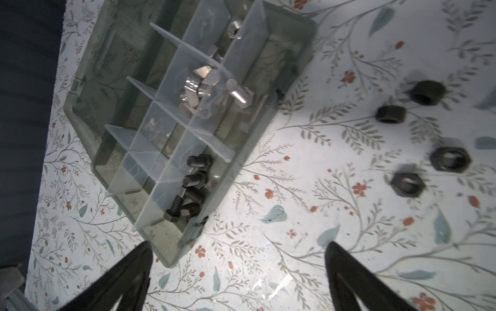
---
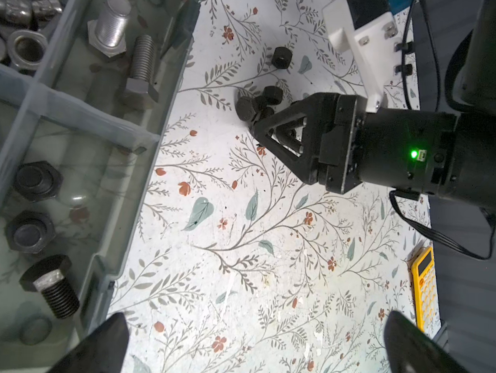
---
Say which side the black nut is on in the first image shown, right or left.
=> right
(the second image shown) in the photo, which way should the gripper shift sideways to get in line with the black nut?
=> left
